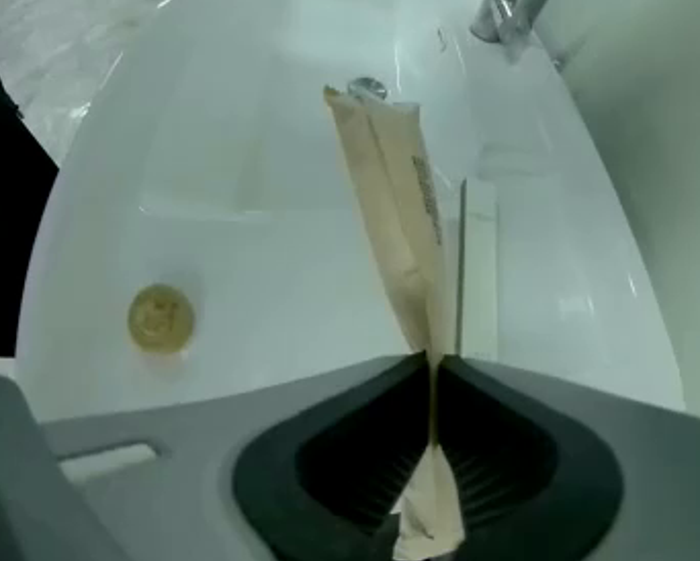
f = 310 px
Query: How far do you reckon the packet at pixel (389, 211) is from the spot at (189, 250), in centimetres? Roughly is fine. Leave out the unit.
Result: 18
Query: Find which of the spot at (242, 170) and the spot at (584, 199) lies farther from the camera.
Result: spot at (242, 170)
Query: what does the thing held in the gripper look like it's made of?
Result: It looks like it's made of paper.
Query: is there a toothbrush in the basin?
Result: No, there's no toothbrush in the basin.
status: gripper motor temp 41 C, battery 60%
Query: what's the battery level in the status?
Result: The battery is at 60%.
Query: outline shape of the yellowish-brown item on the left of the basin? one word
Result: Round
